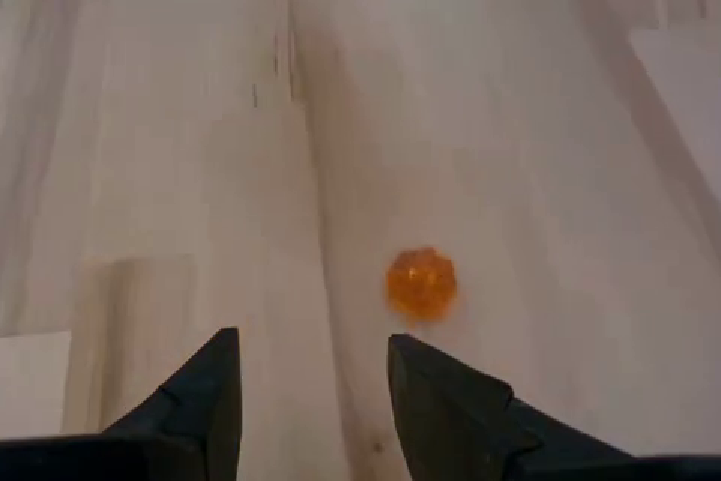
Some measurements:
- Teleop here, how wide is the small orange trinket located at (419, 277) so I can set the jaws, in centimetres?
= 2.2
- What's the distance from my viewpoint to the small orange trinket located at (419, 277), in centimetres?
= 16.0
